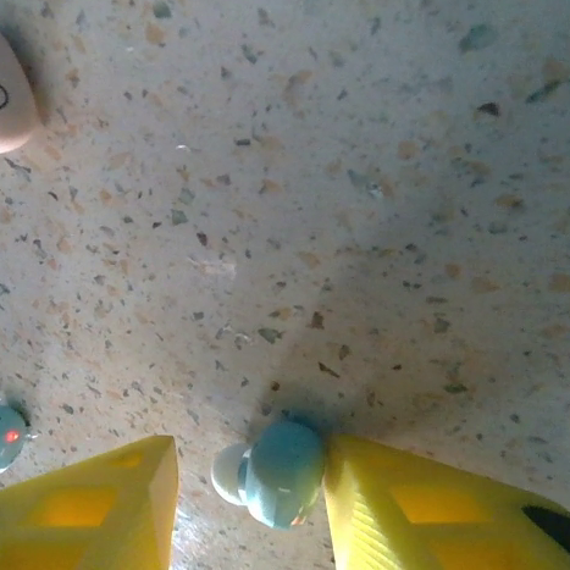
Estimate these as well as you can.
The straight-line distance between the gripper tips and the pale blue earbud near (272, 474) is 10 millimetres.
